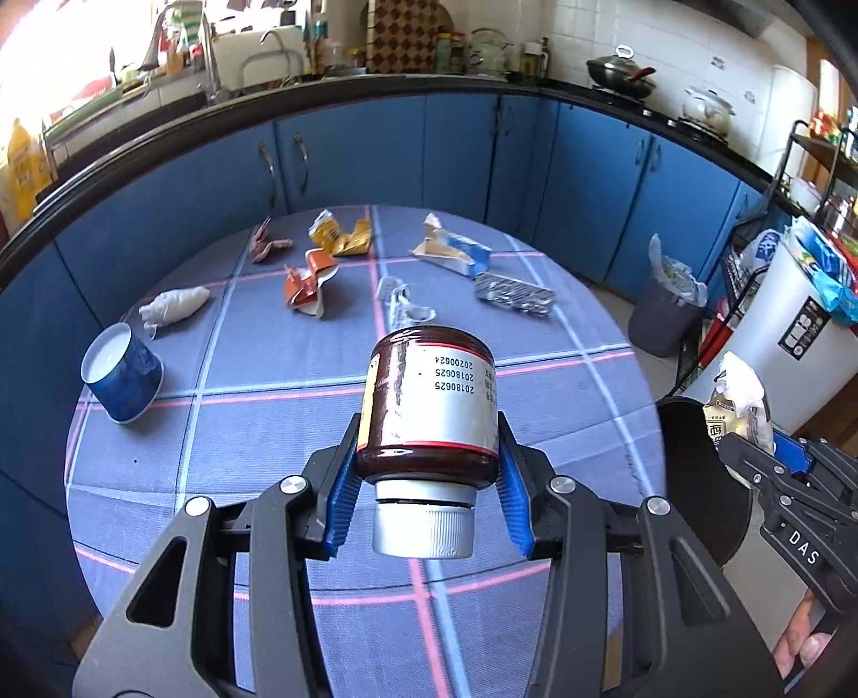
Prompt: Who's closer to the camera, the yellow wrapper @ (x=326, y=231) or the brown pill bottle?
Response: the brown pill bottle

Prompt: please estimate depth for the white tissue wad @ (x=171, y=306)
Response: 264 mm

Prompt: I'm curious how wide the brown pill bottle is.
Response: 41 mm

Prompt: How long would a straight line from the brown pill bottle @ (x=427, y=435) to the white tissue wad @ (x=171, y=306) be?
Response: 325 mm

